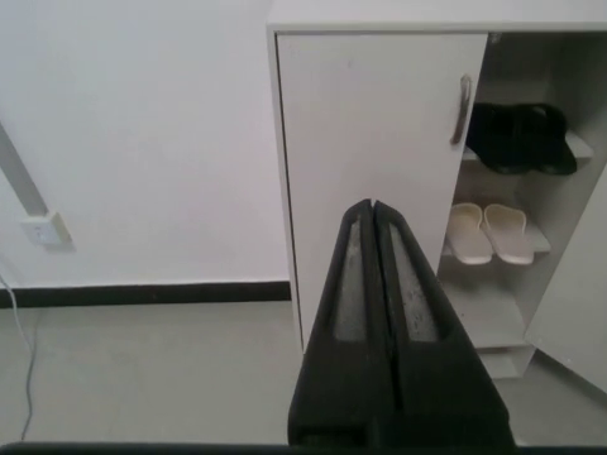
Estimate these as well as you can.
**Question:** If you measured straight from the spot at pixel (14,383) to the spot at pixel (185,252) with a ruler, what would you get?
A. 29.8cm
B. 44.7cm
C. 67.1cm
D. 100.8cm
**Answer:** B. 44.7cm

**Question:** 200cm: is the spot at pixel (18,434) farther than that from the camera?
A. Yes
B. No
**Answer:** B. No

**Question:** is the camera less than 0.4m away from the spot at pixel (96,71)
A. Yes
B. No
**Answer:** B. No

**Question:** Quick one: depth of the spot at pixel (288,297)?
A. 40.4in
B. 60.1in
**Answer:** A. 40.4in

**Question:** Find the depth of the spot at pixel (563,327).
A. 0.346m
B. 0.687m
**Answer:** B. 0.687m

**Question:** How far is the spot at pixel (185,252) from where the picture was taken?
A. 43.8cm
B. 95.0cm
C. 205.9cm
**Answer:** B. 95.0cm

